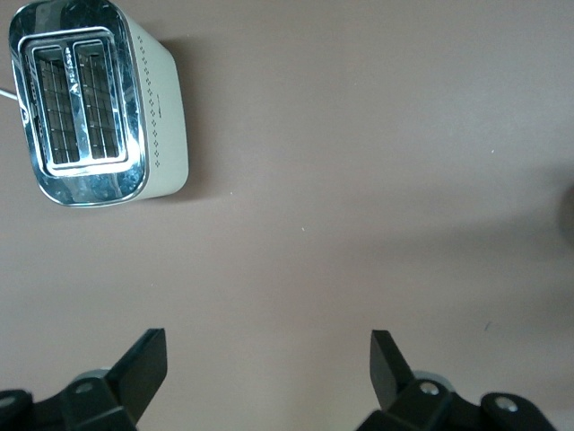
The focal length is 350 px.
How far does the spot at pixel x=407, y=21 lie from the point of view of this shot, in inches?
The depth is 21.8 in.

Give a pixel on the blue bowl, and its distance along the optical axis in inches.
I'd need a view that shows the blue bowl, and this one doesn't.

Find the table and give the pixel.
x=268, y=346

